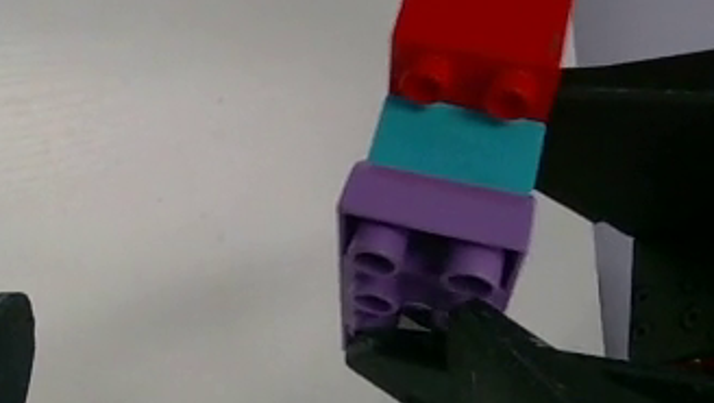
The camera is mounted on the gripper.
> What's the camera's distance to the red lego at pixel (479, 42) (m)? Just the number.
0.154
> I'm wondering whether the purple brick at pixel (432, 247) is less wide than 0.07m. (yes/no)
yes
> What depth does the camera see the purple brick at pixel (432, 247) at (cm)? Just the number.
14.5
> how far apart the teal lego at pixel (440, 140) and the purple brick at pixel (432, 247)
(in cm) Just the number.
2.4
